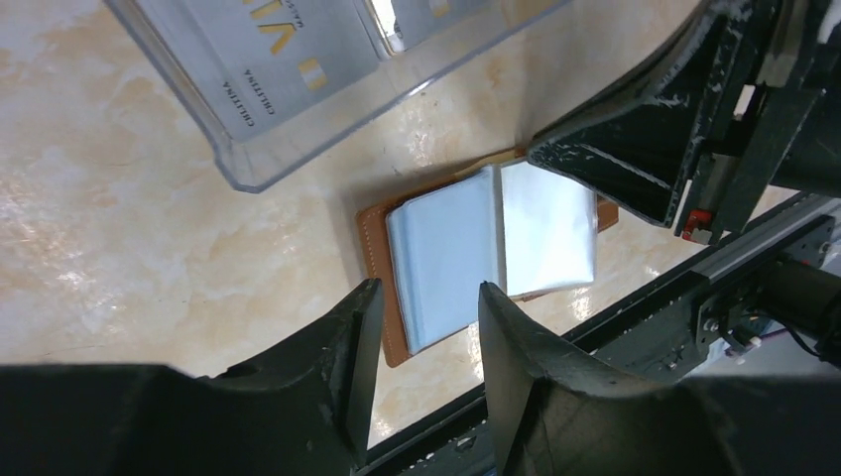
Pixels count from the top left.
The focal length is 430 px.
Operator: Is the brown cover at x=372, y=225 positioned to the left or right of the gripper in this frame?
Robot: left
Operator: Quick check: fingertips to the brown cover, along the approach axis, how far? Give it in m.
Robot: 0.054
